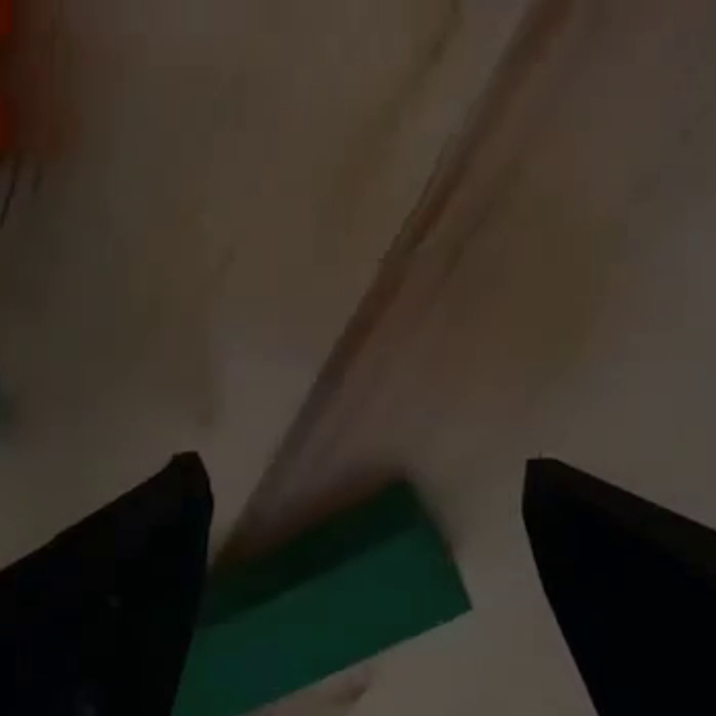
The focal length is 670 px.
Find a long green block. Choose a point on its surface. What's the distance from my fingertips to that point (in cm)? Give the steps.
Where the fingertips would meet: pixel (377, 491), depth ≈ 11.0 cm
Long green block: pixel (360, 585), depth ≈ 12.4 cm
Ahead = object depth − fingertip depth = 12.4 − 11.0 = 1.4 cm
Right of the fingertips ≈ -0.2 cm
Down from the fingertips ≈ 2.0 cm
Distance = √(ahead² + right² + down²) = √(1.4² + (-0.2)² + 2.0²) = 2.4 cm
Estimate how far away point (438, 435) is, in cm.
12.6
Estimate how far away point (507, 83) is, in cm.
10.1
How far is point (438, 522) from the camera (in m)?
0.134
